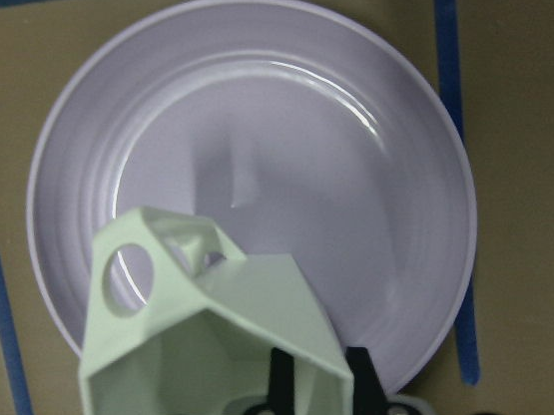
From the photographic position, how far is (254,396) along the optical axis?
21.1 cm

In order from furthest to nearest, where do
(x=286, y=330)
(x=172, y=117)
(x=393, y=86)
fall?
(x=172, y=117) → (x=393, y=86) → (x=286, y=330)

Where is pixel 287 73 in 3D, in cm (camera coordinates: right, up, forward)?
(0.5, 6.1, 21.0)

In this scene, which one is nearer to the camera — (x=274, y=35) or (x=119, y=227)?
(x=119, y=227)

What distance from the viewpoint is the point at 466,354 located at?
0.232 meters

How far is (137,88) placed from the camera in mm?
211

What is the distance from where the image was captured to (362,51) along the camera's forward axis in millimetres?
194

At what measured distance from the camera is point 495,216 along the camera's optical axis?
0.219 metres

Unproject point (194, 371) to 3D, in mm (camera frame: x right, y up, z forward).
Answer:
(-36, -71, 201)

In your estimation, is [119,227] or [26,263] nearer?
[119,227]

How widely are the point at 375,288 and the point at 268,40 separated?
0.126 m

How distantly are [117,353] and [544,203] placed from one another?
196mm

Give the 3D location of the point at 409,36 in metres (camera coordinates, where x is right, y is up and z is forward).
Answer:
(0.060, 0.078, 0.207)

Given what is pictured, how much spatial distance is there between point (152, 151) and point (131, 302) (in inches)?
2.99

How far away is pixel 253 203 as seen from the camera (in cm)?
22.3

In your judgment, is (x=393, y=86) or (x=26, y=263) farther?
(x=26, y=263)

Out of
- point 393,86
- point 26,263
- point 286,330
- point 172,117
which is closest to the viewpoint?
point 286,330

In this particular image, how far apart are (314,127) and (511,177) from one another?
96 mm

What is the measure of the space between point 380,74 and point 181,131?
9.5 centimetres

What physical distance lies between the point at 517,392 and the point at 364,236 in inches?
4.52

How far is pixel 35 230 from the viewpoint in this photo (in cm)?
21.1

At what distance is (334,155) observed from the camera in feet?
0.708

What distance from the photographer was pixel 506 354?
0.230 metres
